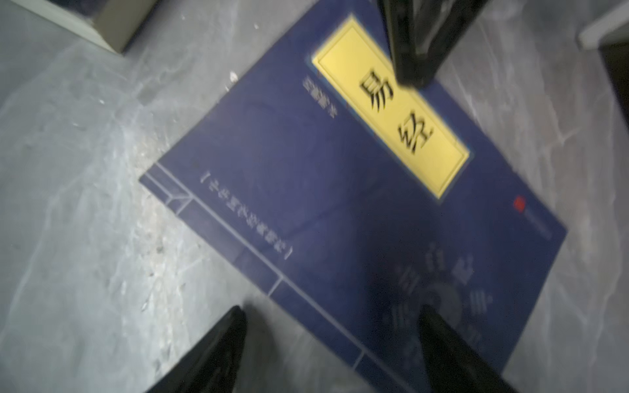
(1) Find the distance between the navy book at (x=340, y=204) and the camera.
Solution: 0.110 m.
(2) Quick check: how far is the spot at (x=306, y=26) from the navy book at (x=340, y=204)?
Solution: 0.093 m.
(3) What's the depth of the spot at (x=342, y=355) in this frame?
Solution: 0.105 m.
(4) Is it the spot at (x=210, y=218) or the spot at (x=306, y=26) that's farther from the camera?
Solution: The spot at (x=306, y=26).
